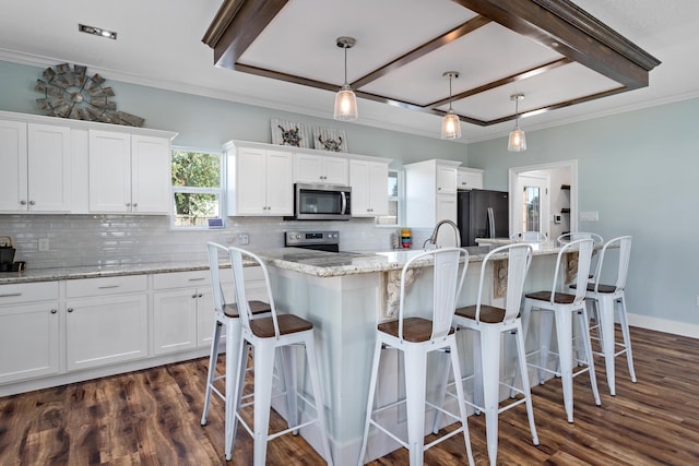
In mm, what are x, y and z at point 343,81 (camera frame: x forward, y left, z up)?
(3488, 53, 1339)

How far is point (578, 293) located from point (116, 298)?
135 inches

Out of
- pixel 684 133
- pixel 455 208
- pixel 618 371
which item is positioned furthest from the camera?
pixel 455 208

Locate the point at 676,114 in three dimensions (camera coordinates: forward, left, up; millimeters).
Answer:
(4398, -3638, 1324)

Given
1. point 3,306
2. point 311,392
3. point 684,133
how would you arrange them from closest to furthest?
1. point 311,392
2. point 3,306
3. point 684,133

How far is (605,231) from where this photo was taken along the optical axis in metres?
4.97

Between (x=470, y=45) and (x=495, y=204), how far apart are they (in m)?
3.45

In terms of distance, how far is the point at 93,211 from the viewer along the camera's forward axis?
10.9 ft

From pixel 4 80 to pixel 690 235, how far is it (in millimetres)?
6750

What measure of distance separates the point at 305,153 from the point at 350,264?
2909 mm

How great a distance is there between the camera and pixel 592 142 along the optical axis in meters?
5.08

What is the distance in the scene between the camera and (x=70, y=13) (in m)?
2.63

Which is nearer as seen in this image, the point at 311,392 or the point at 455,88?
the point at 311,392

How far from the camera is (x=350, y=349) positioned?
1.96 metres

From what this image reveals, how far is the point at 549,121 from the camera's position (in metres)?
5.43

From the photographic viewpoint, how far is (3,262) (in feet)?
9.92

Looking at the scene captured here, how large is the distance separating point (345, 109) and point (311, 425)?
192cm

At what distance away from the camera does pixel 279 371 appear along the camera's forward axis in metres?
2.50

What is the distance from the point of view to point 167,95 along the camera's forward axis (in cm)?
392

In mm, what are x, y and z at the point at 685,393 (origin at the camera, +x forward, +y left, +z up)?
(2842, -2413, -1154)

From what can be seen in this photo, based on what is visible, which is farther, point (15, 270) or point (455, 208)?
point (455, 208)

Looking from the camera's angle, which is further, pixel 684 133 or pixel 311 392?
pixel 684 133

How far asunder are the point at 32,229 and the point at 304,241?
2530 millimetres
